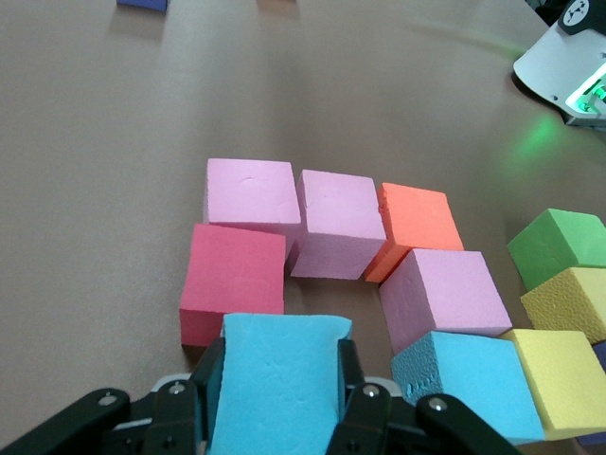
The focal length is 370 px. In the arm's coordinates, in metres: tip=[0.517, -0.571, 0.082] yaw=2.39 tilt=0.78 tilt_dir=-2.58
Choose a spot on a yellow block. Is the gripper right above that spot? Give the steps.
Yellow block: pixel (562, 369)
Where the gripper would land: (282, 370)
Gap right in the image ≈ 0.188 m
Gap up in the image ≈ 0.020 m
Image right, in the arm's axes = (cos(yaw), sin(yaw)) = (cos(2.39), sin(2.39)) = (-0.731, 0.683)
Image up, in the arm's axes = (-sin(yaw), cos(yaw)) = (-0.683, -0.731)
Move = gap right × image right + gap up × image up = 0.188 × (-0.731, 0.683) + 0.020 × (-0.683, -0.731) = (-0.151, 0.114) m
Goal = tip + move = (0.517, -0.571) + (-0.151, 0.114) = (0.366, -0.457) m
Length of the move = √((-0.151)² + 0.114²) = 0.189 m
Lined up (within 0.02 m)? 0.189 ≥ 0.02, so no
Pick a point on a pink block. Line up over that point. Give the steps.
Pink block: pixel (237, 264)
Where the gripper would land: (282, 370)
Gap right in the image ≈ -0.025 m
Gap up in the image ≈ 0.069 m
Image right, in the arm's axes = (cos(yaw), sin(yaw)) = (cos(2.39), sin(2.39)) = (-0.731, 0.683)
Image up, in the arm's axes = (-sin(yaw), cos(yaw)) = (-0.683, -0.731)
Move = gap right × image right + gap up × image up = -0.025 × (-0.731, 0.683) + 0.069 × (-0.683, -0.731) = (-0.029, -0.068) m
Goal = tip + move = (0.517, -0.571) + (-0.029, -0.068) = (0.488, -0.639) m
Length of the move = √((-0.029)² + (-0.068)²) = 0.074 m
Lined up already (within 0.02 m)? 0.074 ≥ 0.02, so no
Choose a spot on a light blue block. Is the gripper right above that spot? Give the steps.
Light blue block: pixel (474, 369)
Where the gripper would land: (282, 370)
Gap right in the image ≈ 0.124 m
Gap up in the image ≈ 0.016 m
Image right, in the arm's axes = (cos(yaw), sin(yaw)) = (cos(2.39), sin(2.39)) = (-0.731, 0.683)
Image up, in the arm's axes = (-sin(yaw), cos(yaw)) = (-0.683, -0.731)
Move = gap right × image right + gap up × image up = 0.124 × (-0.731, 0.683) + 0.016 × (-0.683, -0.731) = (-0.102, 0.073) m
Goal = tip + move = (0.517, -0.571) + (-0.102, 0.073) = (0.415, -0.498) m
Length of the move = √((-0.102)² + 0.073²) = 0.125 m
Lined up (within 0.02 m)? 0.125 ≥ 0.02, so no
